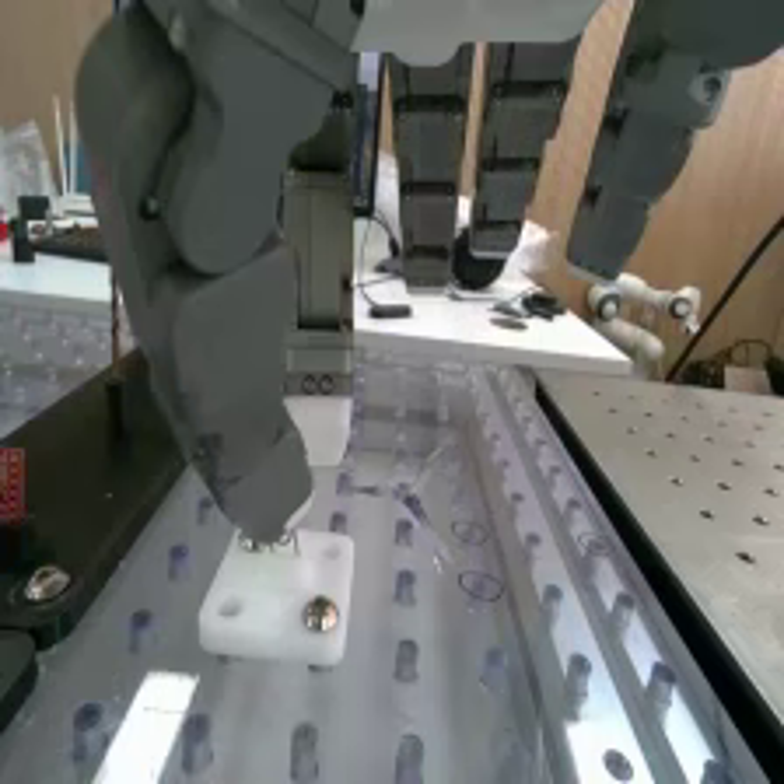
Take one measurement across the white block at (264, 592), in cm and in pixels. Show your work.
Real span ~ 3.9 cm
Edges: (210, 586), (349, 602)
Span in the image = sqrt((349 - 210)**2 + (602 - 586)**2) = 140 px
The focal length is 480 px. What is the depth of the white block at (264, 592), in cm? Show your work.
Depth = focal length * real span / span in the image = 480 * 3.9 / 140 = 13.4 cm
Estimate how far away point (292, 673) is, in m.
0.123
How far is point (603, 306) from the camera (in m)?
2.362
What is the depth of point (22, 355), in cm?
27.4
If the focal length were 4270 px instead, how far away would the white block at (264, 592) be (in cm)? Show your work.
Depth = focal length * real span / span in the image = 4270 * 3.9 / 140 = 119.0 cm
